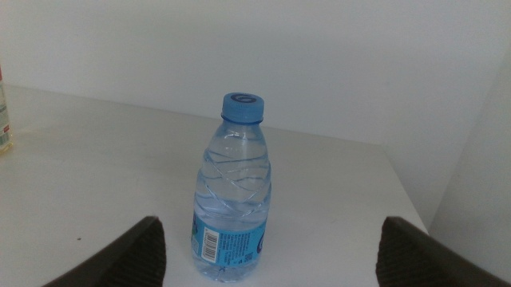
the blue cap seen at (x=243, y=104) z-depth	10.5in
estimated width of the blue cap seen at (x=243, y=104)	1.2in
